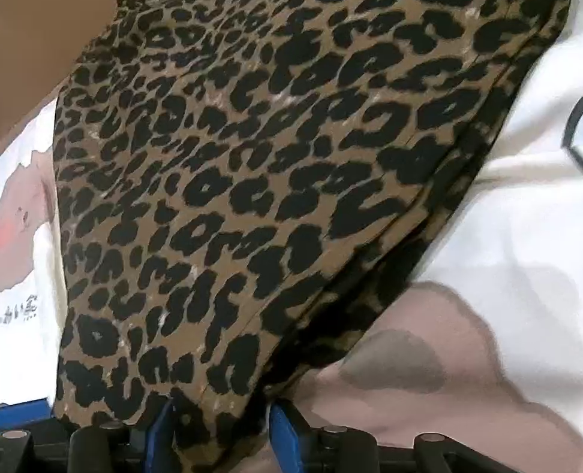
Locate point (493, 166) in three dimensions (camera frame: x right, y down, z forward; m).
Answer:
(0.077, -0.029, 0.156)

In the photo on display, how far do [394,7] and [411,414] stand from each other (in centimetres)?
19.0

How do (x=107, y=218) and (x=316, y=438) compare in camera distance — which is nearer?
(x=316, y=438)

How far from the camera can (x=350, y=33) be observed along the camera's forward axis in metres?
0.215

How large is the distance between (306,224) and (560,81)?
0.123 m

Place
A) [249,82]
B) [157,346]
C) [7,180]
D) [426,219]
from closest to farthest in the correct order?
1. [426,219]
2. [157,346]
3. [249,82]
4. [7,180]

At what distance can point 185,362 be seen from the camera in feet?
0.568

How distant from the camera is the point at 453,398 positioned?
0.426ft

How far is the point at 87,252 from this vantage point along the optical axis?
25.6 centimetres

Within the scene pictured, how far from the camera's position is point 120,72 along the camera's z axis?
0.356 meters

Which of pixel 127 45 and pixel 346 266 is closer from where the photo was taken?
pixel 346 266

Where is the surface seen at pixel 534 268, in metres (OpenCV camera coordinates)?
(0.082, 0.008, 0.133)

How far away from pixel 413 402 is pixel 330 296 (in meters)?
0.046

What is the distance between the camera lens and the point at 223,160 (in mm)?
230

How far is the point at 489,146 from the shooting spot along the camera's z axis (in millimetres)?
155

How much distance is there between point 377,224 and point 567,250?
0.068 metres

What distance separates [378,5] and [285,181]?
112mm

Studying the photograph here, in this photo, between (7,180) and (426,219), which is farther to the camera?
(7,180)

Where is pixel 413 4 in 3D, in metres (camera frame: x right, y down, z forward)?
(0.064, -0.119, 0.198)

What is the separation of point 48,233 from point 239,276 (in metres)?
0.252

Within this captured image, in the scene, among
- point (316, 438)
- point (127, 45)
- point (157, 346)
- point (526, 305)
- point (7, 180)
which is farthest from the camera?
point (7, 180)

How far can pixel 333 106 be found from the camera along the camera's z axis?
200mm

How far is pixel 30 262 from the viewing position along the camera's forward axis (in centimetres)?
38.0
